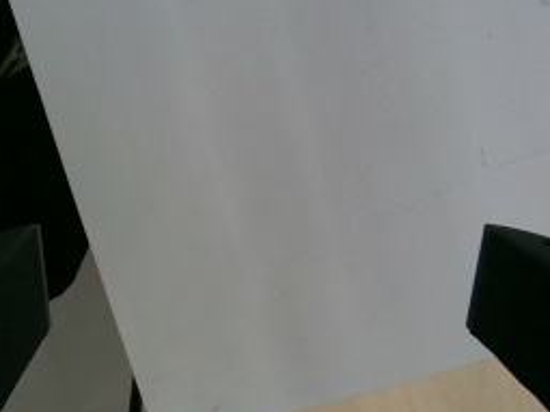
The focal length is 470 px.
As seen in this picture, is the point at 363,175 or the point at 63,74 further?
the point at 363,175

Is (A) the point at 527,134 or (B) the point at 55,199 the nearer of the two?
(A) the point at 527,134

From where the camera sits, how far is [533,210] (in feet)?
1.27

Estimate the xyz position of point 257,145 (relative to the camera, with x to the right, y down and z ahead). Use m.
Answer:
(-0.014, -0.045, 0.350)

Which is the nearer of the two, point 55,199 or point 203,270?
point 203,270

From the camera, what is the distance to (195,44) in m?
0.34

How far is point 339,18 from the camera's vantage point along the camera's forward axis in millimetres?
350

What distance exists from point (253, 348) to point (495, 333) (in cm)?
28.7

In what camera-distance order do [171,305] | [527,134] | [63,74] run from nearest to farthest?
1. [63,74]
2. [171,305]
3. [527,134]

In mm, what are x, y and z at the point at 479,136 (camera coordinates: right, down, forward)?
(152, -52, 376)

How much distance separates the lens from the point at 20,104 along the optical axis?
52.0 cm

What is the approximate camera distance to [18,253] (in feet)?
0.25

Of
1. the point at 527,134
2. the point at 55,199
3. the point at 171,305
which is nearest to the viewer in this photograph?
the point at 171,305

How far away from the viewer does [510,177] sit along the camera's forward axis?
0.38 metres

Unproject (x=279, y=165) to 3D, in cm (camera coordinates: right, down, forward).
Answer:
(0.2, -3.0, 35.4)

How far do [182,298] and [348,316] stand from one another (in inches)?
5.14

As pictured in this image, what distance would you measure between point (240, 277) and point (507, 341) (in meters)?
0.27

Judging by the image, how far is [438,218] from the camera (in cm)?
37.8

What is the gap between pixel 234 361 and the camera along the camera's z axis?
14.36 inches

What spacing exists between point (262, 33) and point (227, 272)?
178 millimetres

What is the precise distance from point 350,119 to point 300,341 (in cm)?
17.5

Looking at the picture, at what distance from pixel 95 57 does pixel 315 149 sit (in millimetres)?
174

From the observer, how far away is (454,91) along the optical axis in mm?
369
